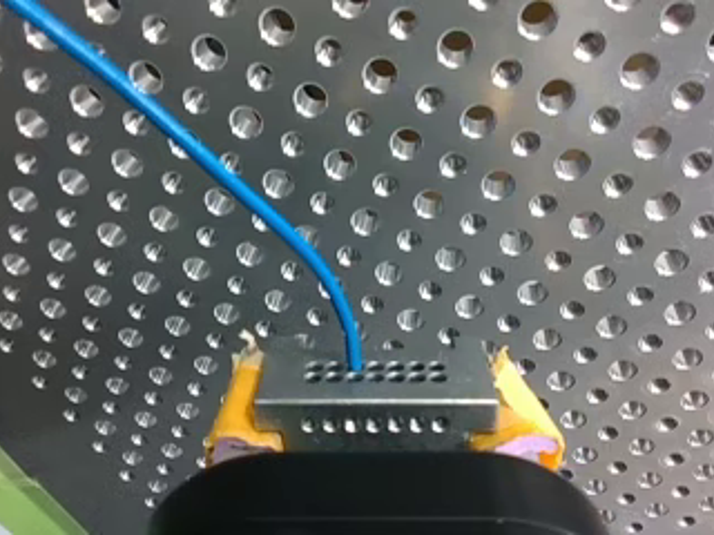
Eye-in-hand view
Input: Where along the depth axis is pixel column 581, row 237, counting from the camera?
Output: 7.7 in
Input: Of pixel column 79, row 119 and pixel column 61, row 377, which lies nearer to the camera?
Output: Pixel column 79, row 119
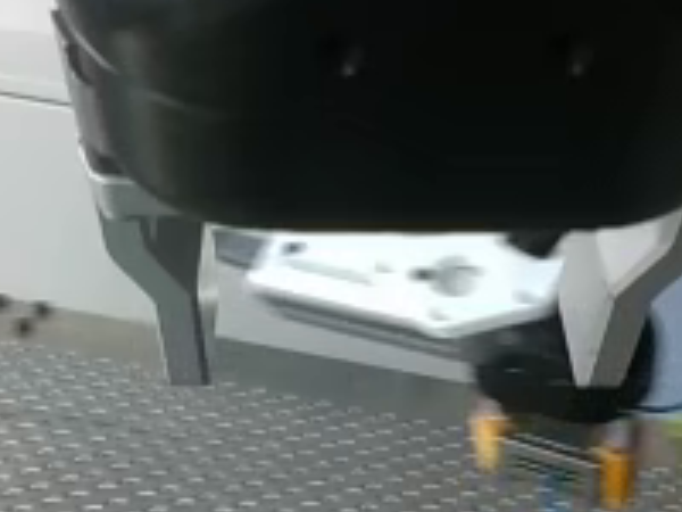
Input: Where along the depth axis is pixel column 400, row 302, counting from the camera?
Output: 12.0 in
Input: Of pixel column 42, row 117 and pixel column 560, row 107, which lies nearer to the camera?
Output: Pixel column 560, row 107
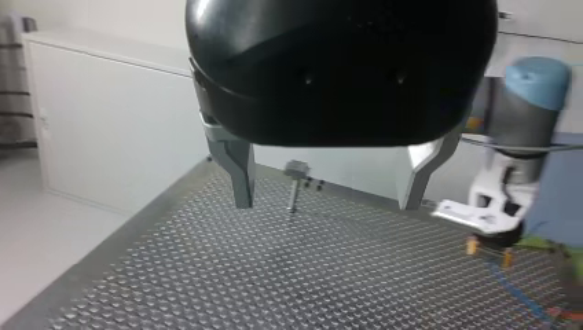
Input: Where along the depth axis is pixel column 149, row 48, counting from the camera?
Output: 63.4 in
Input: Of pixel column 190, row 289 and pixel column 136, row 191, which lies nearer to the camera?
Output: Pixel column 190, row 289
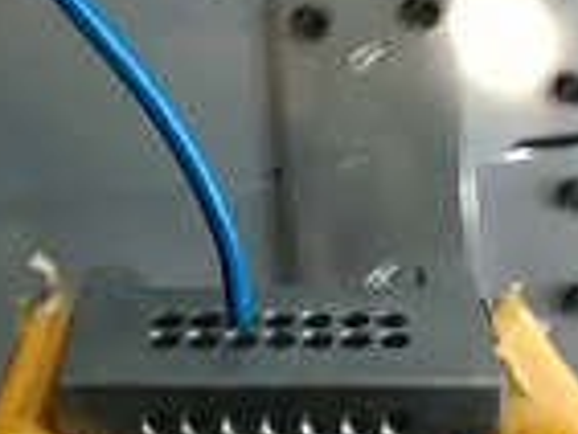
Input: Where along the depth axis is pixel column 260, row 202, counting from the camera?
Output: 13.2 in
